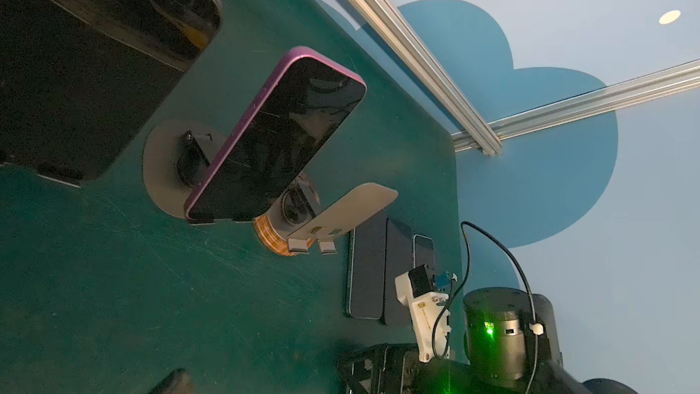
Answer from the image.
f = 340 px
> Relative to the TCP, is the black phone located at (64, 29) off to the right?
no
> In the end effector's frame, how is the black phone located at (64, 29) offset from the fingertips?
left by 0.118 m, up by 0.080 m and forward by 0.088 m
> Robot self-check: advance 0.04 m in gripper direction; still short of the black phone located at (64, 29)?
yes
